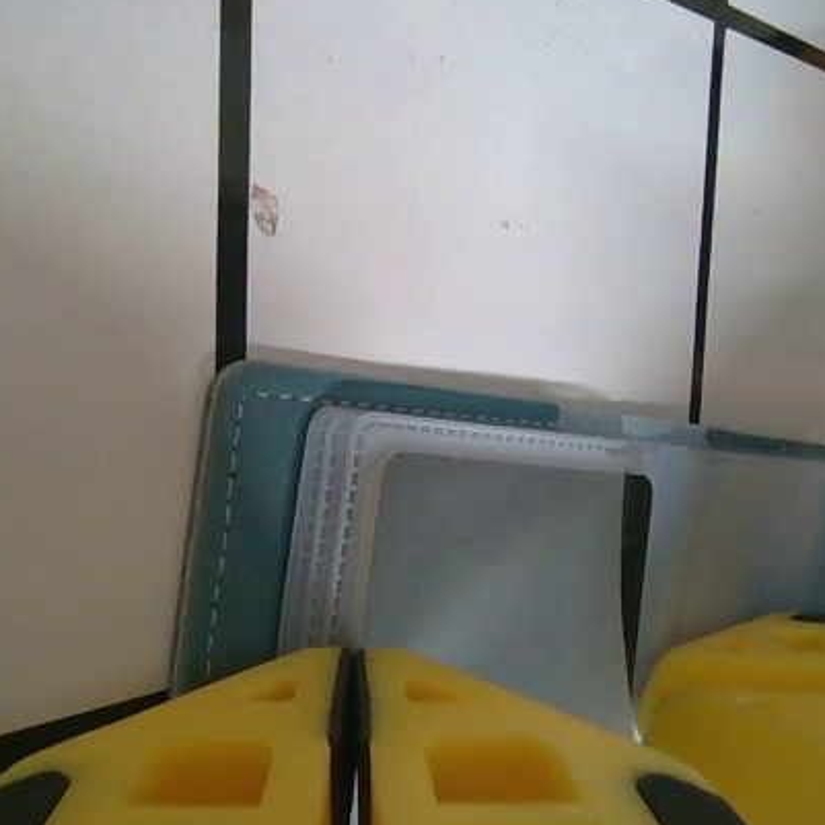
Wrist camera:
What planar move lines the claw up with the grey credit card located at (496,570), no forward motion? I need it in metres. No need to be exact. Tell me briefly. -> 0.02m to the right and 0.00m up in the tool frame.
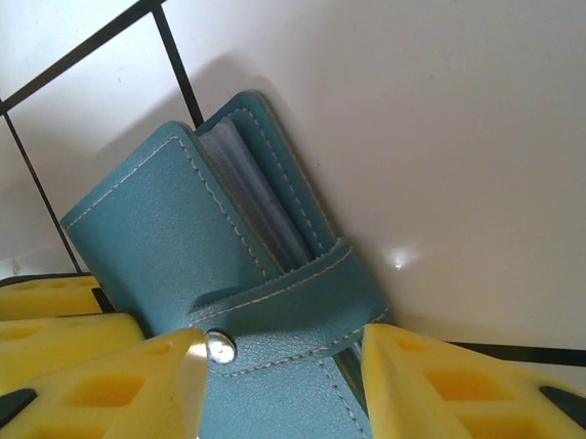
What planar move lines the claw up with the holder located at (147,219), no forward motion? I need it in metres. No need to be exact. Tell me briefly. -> 0.03m to the left and 0.02m up in the tool frame.
